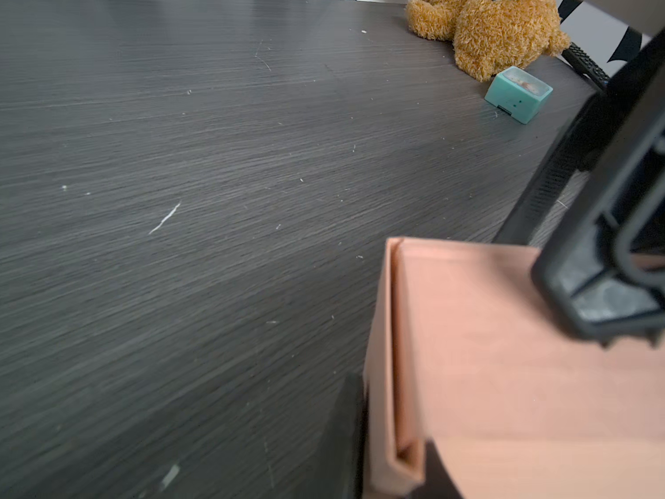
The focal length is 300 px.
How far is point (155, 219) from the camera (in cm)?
16.7
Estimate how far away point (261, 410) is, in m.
0.126
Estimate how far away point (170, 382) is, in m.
0.124
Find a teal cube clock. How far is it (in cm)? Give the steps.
Location: (517, 92)
Opposite edges: (494, 78), (541, 107)
Span in pixels = √((541 − 494)² + (107 − 78)²) = 55 px
Actual span ≈ 6.2 cm
Depth = focal length × actual span ÷ span in pixels = 300 × 6.2 ÷ 55 = 33.8 cm
